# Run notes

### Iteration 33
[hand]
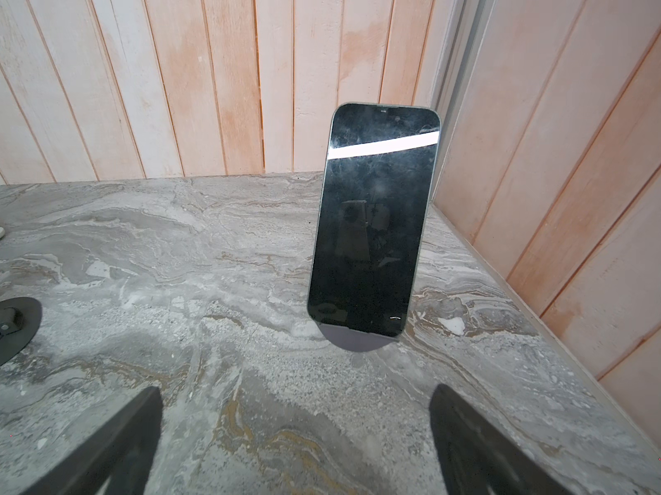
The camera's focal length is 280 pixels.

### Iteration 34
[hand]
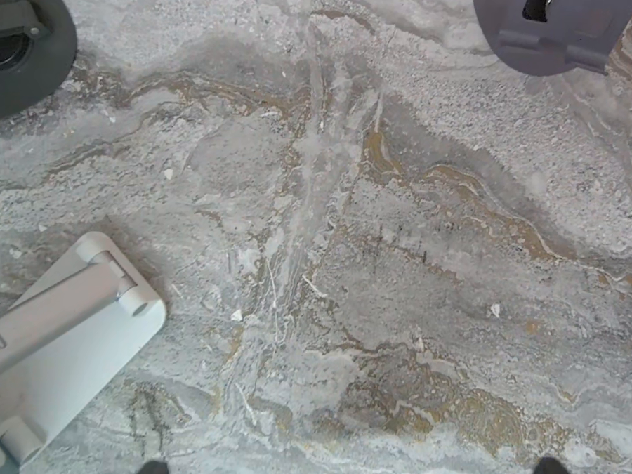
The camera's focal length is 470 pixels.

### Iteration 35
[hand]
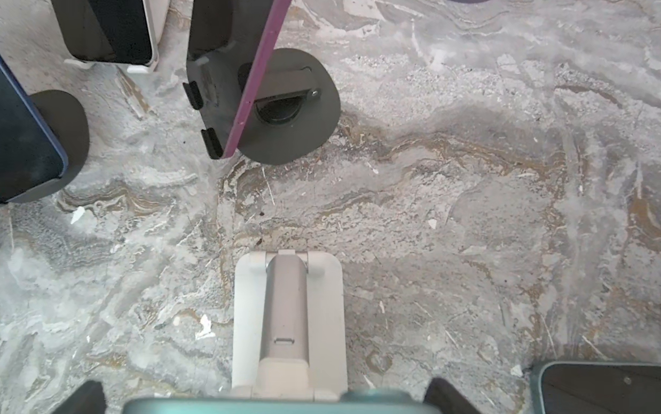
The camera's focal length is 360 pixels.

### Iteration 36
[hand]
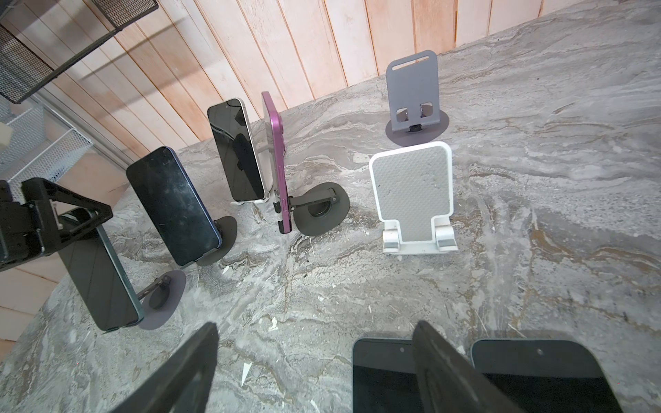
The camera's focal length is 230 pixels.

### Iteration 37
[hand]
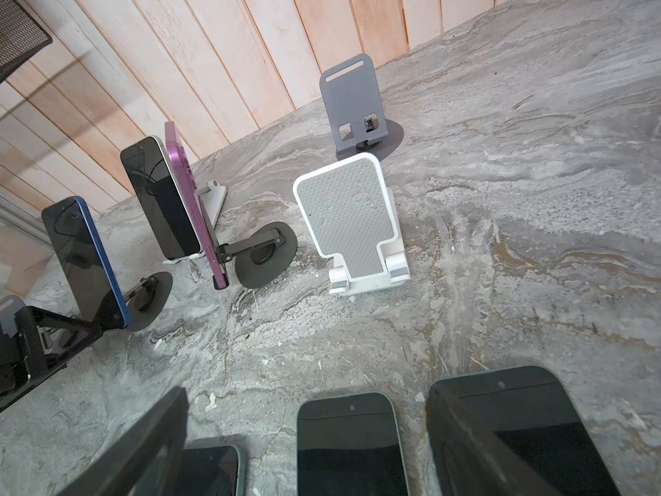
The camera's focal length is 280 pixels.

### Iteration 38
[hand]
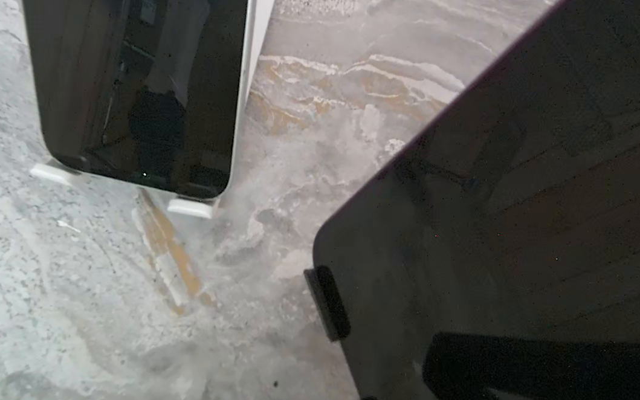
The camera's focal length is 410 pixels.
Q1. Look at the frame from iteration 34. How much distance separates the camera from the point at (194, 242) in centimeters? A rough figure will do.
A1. 27

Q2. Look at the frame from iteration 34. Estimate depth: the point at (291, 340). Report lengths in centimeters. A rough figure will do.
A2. 26

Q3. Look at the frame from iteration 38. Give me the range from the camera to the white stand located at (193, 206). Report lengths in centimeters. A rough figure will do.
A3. 14

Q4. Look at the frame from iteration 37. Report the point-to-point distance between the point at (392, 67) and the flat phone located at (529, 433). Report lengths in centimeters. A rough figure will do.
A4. 46

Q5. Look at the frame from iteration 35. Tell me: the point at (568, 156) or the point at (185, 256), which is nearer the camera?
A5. point at (185, 256)

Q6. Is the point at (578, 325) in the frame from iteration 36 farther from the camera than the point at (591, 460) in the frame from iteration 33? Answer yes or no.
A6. No

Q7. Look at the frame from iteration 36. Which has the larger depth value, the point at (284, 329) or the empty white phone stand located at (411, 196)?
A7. point at (284, 329)

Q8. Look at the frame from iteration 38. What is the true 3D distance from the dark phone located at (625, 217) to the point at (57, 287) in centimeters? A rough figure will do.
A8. 16

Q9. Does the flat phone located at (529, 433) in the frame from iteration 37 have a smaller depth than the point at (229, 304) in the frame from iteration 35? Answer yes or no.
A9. Yes

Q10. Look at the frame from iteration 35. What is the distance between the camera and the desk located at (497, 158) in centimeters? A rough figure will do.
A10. 26

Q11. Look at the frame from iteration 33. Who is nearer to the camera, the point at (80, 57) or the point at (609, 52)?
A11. point at (609, 52)

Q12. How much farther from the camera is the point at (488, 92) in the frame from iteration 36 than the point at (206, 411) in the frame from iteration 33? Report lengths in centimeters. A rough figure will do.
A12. 15

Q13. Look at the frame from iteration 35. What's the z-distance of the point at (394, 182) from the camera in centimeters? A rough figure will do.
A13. 25

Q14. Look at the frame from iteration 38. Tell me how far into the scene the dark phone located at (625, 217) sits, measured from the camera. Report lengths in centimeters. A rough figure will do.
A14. 6

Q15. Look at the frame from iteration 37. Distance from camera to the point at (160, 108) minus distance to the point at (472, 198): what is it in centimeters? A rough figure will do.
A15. 22

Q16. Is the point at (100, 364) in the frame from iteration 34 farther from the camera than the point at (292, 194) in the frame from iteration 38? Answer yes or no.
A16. Yes

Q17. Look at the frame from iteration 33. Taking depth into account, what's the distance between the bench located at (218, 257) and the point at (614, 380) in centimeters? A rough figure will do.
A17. 39

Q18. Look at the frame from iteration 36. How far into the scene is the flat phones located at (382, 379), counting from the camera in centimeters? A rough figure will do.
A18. 19

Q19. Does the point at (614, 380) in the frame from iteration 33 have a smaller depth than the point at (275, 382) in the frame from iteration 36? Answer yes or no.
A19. No

